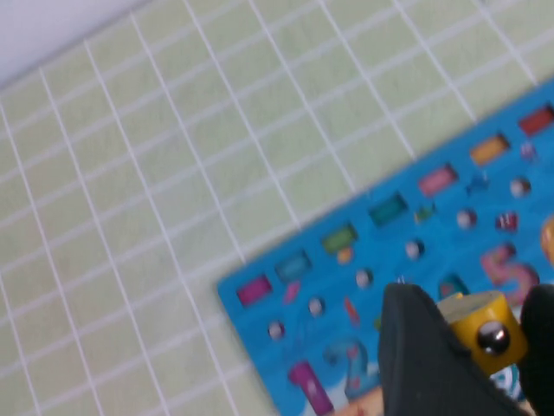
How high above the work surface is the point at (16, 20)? It's 4.6 cm up.
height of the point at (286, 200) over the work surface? It's 0.0 cm up.
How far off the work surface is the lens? The camera is at 37.1 cm.
